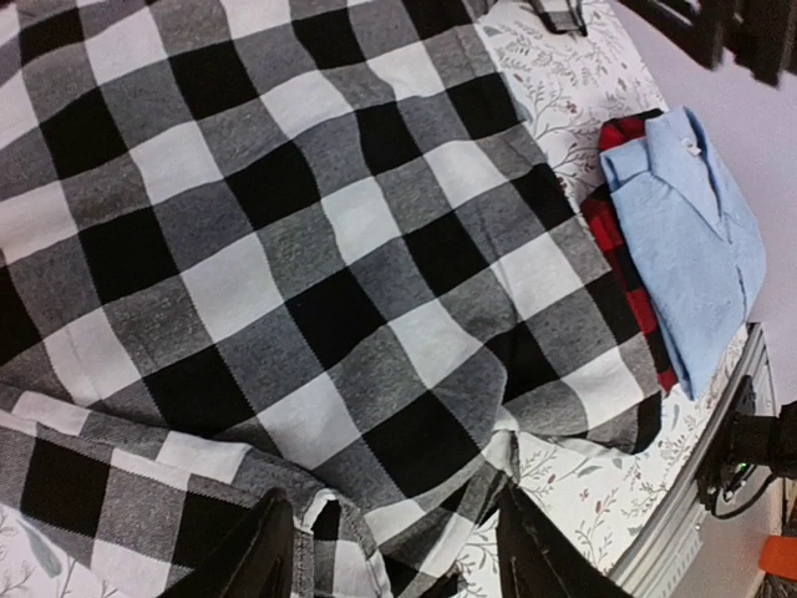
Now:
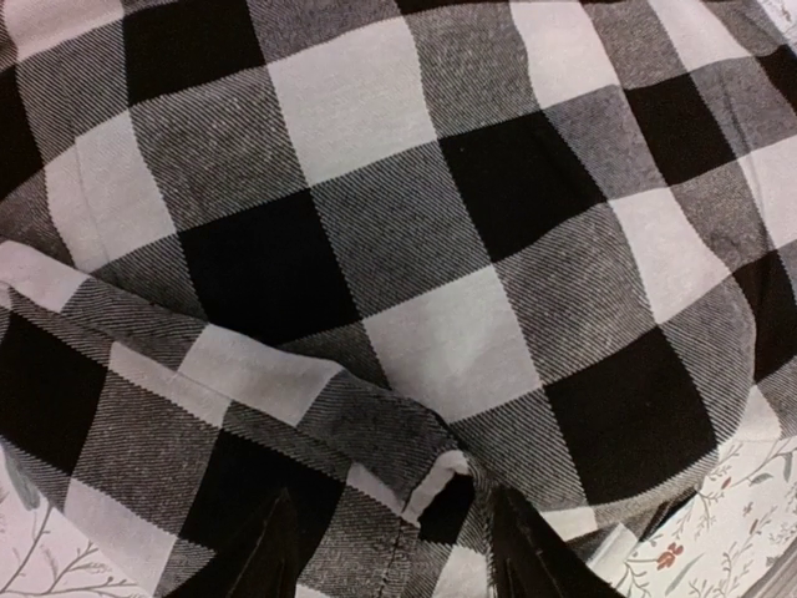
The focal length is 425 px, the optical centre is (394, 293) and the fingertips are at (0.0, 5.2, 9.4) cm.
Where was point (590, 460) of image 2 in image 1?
[398, 471]
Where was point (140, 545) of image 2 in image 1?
[146, 575]
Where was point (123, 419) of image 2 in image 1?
[124, 495]
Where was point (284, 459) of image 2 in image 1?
[227, 504]
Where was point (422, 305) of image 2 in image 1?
[289, 401]
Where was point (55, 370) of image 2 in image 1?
[74, 472]
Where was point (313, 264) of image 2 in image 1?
[224, 387]
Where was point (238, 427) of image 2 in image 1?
[197, 489]
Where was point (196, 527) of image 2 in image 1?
[180, 555]
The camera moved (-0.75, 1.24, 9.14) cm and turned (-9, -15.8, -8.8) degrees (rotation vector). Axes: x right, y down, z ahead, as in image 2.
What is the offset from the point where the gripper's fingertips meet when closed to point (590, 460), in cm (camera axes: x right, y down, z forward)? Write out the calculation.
Same point in image 1: (398, 471)
Lens distortion: too large to triangulate
Depth ≈ 9.4 cm
Right of the camera ≈ 5.0 cm
Down from the camera ≈ 4.2 cm
Offset = (right, down, depth) − fingertips = (5.0, 4.2, 9.4) − (0.0, 5.2, 9.4) = (5.0, -1.0, 0.0) cm
Would closing now pinch that exact spot? maybe
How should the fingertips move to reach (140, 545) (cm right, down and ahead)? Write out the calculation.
Same point in image 1: (146, 575)
Lens distortion: too large to triangulate
Depth ≈ 10.0 cm
Right of the camera ≈ -7.9 cm
Down from the camera ≈ 7.8 cm
Offset = (right, down, depth) − fingertips = (-7.9, 7.8, 10.0) − (0.0, 5.2, 9.4) = (-7.9, 2.6, 0.6) cm
Would closing now pinch that exact spot? no
